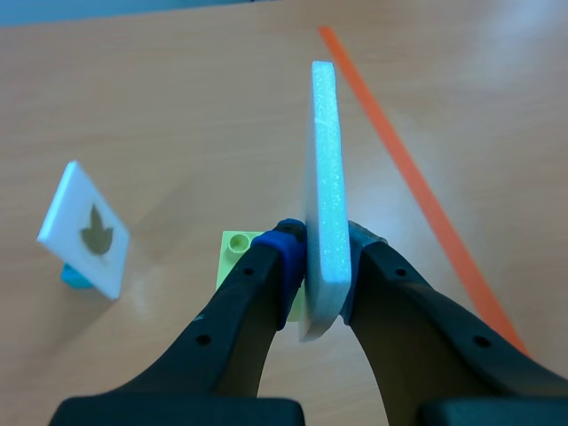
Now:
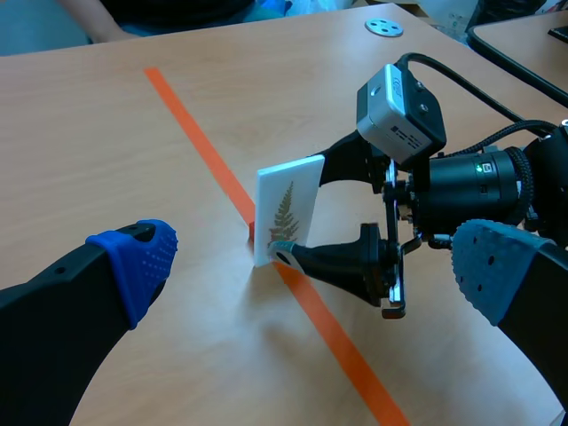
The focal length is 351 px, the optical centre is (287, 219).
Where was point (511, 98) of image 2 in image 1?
out of view
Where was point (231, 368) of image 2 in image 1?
hidden
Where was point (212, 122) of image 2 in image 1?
[383, 86]
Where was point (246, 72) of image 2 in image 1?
[421, 38]
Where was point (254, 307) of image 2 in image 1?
hidden
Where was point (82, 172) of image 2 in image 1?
[256, 119]
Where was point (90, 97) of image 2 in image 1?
[266, 49]
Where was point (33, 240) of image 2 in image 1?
[211, 174]
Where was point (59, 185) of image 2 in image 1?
[236, 128]
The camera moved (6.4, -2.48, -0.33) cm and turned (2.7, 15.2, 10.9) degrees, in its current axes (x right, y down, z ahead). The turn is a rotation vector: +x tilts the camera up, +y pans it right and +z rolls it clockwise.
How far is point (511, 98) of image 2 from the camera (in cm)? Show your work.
Match in image 1: out of view, so can't triangulate
Depth by eye ≈ 54.8 cm
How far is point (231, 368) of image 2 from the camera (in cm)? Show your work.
Match in image 1: hidden, so can't triangulate
Depth by eye ≈ 26.4 cm
